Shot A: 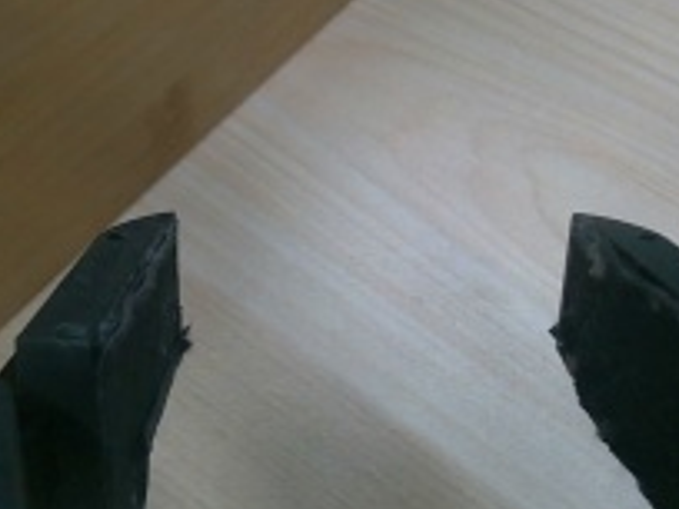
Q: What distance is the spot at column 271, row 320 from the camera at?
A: 14.3 cm
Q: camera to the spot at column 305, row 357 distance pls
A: 14.0 cm
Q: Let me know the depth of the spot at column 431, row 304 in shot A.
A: 14.8 cm
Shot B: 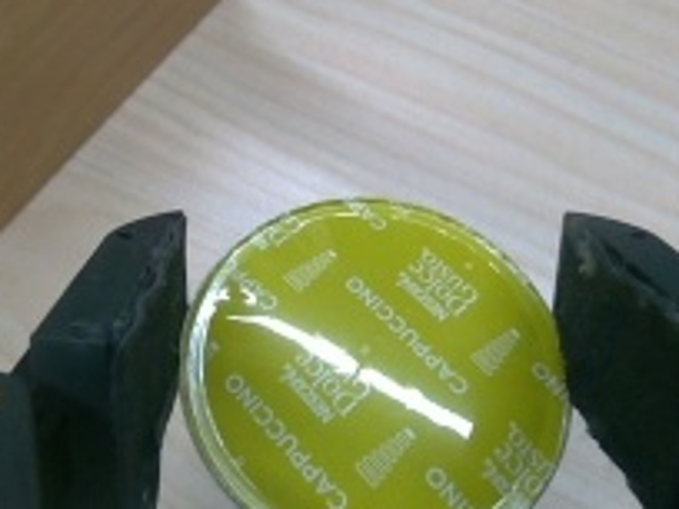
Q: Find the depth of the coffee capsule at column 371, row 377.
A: 8.3 cm
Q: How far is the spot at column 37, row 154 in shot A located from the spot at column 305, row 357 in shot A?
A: 6.1 cm
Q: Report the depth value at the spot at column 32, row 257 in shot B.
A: 17.8 cm
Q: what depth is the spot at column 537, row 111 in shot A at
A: 17.4 cm
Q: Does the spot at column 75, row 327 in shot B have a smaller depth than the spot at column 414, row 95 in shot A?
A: yes
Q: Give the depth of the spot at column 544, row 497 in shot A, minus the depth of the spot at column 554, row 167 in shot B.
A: -6.7 cm
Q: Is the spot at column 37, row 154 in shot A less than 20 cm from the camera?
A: yes
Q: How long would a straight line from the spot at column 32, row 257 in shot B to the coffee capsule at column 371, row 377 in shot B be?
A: 12.5 cm
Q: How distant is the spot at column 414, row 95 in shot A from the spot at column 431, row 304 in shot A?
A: 5.4 cm
